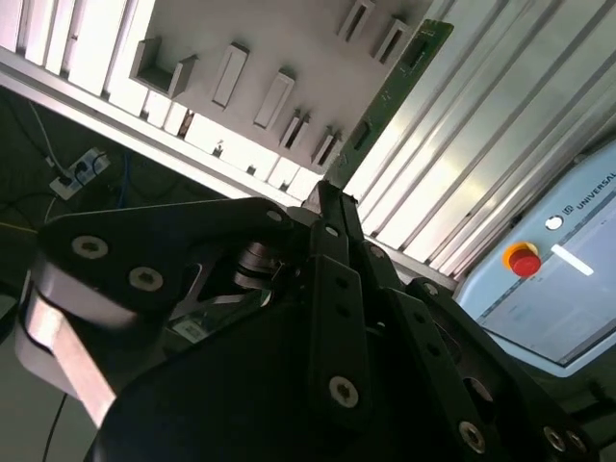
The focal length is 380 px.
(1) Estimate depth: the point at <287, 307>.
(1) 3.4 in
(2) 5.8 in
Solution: (1)
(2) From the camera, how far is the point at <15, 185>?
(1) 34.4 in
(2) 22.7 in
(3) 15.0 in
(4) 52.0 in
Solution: (4)
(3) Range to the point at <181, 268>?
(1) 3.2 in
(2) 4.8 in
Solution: (1)
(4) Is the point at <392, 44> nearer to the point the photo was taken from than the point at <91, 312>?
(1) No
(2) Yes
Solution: (1)
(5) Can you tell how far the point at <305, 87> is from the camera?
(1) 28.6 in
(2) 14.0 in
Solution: (2)
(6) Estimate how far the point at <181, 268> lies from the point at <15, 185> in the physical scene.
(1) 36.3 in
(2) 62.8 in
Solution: (2)
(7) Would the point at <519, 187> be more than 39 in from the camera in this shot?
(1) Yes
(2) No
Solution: (2)
